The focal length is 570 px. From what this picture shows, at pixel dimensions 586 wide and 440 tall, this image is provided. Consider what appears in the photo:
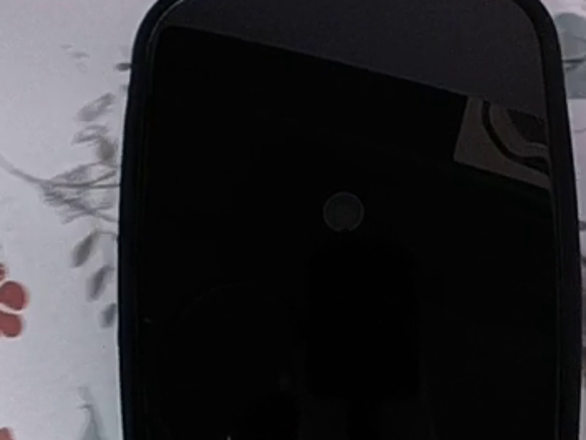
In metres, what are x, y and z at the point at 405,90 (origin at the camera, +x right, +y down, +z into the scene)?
(0.019, -0.022, 0.095)

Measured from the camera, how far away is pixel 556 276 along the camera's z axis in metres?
0.087

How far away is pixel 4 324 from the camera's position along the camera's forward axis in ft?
0.342

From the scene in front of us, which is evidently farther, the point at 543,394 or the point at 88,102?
the point at 88,102

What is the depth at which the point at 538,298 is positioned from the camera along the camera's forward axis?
87 mm

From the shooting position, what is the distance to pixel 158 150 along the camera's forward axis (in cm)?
9.9

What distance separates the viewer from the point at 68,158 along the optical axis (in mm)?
107

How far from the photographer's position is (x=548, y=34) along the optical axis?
94 mm

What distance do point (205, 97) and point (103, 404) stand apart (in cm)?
6.0

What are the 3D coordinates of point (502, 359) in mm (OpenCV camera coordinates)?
(34, 23, 87)

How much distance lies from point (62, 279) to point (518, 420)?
0.088 m

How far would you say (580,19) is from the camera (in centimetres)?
9.9

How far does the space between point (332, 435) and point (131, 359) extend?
0.037 metres

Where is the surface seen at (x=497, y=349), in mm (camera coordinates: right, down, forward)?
(33, 21, 87)

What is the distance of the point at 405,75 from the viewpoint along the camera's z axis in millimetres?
95

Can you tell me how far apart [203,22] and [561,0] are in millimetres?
71

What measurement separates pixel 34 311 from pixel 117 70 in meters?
0.050

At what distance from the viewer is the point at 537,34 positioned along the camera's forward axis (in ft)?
0.309

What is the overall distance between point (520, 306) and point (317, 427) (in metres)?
0.039
